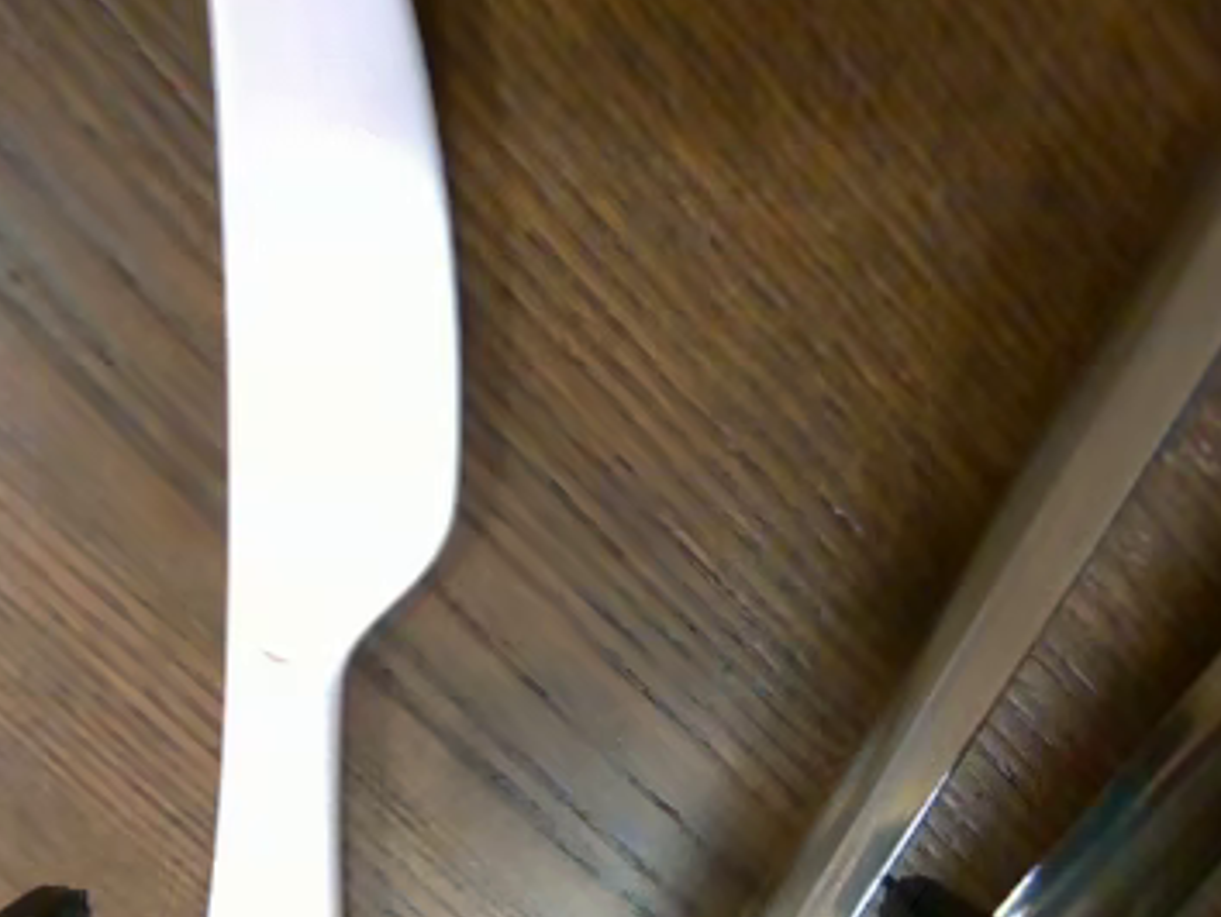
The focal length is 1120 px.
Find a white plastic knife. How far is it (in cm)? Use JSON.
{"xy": [332, 163], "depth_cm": 10.0}
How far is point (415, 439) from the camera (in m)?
0.108
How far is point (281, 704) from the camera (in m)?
0.120
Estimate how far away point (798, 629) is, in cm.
11.1
